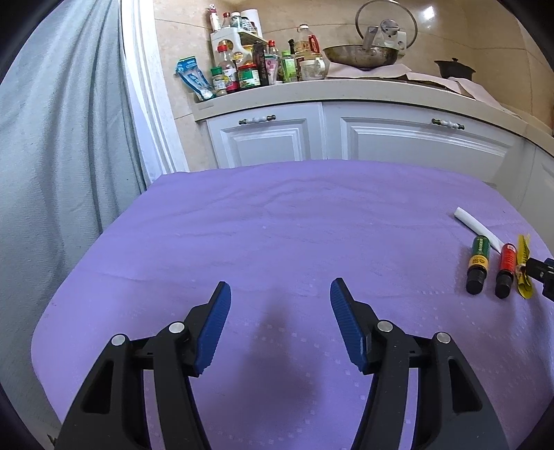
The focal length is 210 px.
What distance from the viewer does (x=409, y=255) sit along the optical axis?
0.598ft

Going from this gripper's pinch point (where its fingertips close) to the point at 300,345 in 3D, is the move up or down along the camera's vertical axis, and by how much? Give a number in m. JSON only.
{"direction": "down", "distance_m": 0.046}

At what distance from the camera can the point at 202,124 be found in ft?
2.046

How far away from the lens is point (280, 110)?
0.547m

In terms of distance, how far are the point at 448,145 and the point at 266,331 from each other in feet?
2.313

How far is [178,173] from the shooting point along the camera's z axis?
0.447 metres

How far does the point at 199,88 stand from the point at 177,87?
0.076 m

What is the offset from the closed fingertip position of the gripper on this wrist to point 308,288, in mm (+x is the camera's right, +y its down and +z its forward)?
(25, 12, 45)

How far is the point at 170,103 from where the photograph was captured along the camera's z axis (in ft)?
1.599

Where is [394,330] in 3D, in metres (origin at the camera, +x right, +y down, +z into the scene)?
(0.046, 0.039, 0.070)

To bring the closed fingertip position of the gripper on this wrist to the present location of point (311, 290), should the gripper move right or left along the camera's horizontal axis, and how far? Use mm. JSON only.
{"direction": "right", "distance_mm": 27}

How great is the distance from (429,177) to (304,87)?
405mm

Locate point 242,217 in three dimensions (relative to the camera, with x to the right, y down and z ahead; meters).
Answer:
(-0.049, -0.020, 0.276)

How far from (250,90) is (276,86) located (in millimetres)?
79

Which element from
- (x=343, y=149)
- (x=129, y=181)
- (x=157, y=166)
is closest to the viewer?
(x=129, y=181)

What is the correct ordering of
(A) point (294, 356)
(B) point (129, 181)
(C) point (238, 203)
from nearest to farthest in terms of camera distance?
(A) point (294, 356) < (C) point (238, 203) < (B) point (129, 181)

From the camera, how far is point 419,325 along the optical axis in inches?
4.97

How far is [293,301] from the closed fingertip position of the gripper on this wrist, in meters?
0.044

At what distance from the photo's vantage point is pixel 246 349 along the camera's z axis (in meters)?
0.138

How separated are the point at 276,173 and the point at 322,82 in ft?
1.112

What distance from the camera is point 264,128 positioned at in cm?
59.4

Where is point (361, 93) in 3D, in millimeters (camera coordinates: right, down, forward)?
(220, -374, 450)

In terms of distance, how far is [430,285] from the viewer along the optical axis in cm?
15.0

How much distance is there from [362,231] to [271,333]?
14.4 centimetres

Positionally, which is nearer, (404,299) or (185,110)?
(404,299)

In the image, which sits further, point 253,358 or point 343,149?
point 343,149
